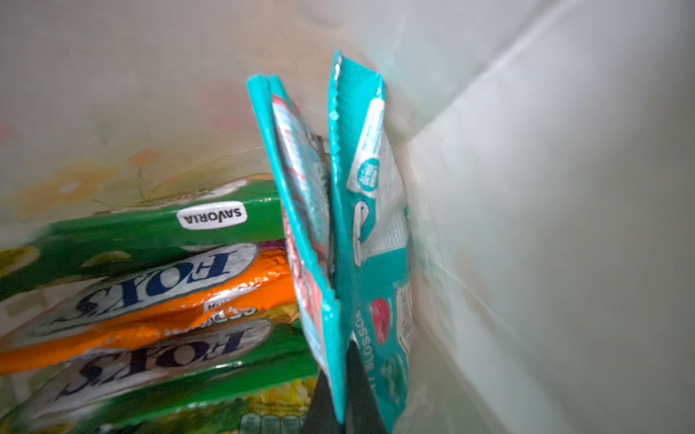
Q: What depth would a depth sensor at the camera report for the spot at column 460, row 64?
A: roughly 80 millimeters
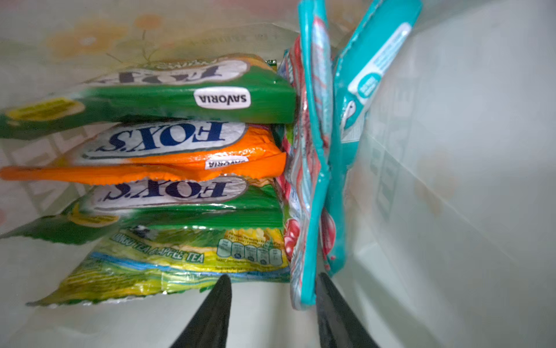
Q: What depth would a depth sensor at the camera report for the spot at column 321, row 142?
A: roughly 93 millimeters
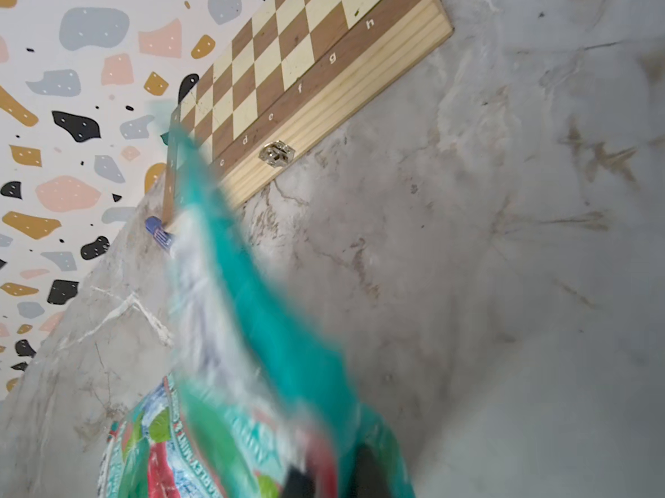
Q: What depth would a depth sensor at the camera report for the spot at column 6, row 114?
A: roughly 371 millimeters
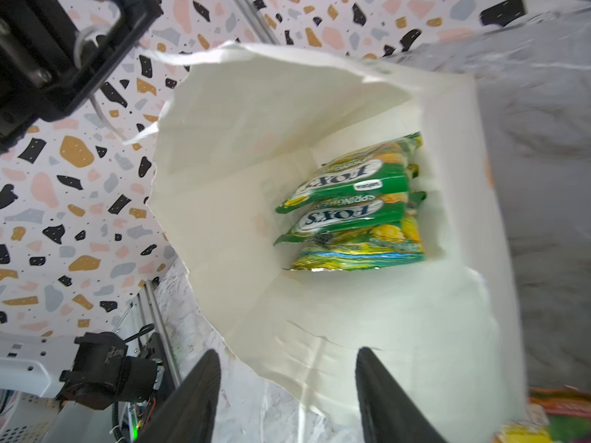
Q: What depth would a depth sensor at the camera report for the spot at column 74, row 161?
A: roughly 549 millimeters
